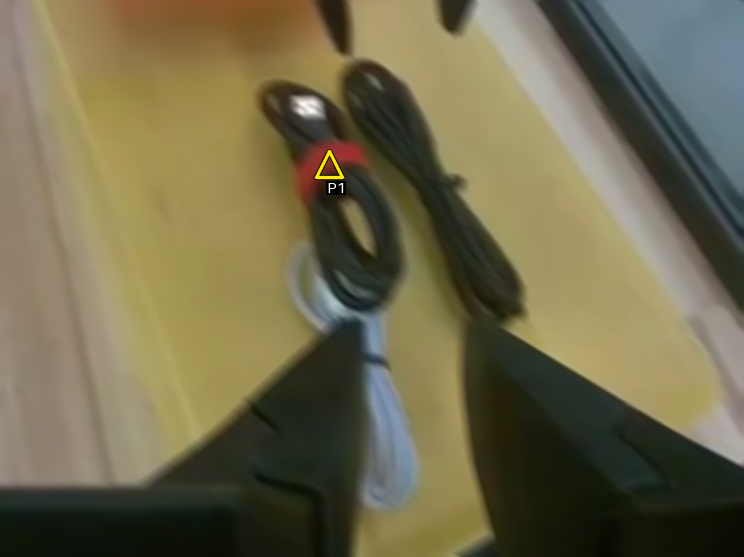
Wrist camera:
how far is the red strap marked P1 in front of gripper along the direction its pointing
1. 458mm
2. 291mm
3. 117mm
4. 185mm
4.
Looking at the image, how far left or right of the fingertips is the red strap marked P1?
19mm to the left
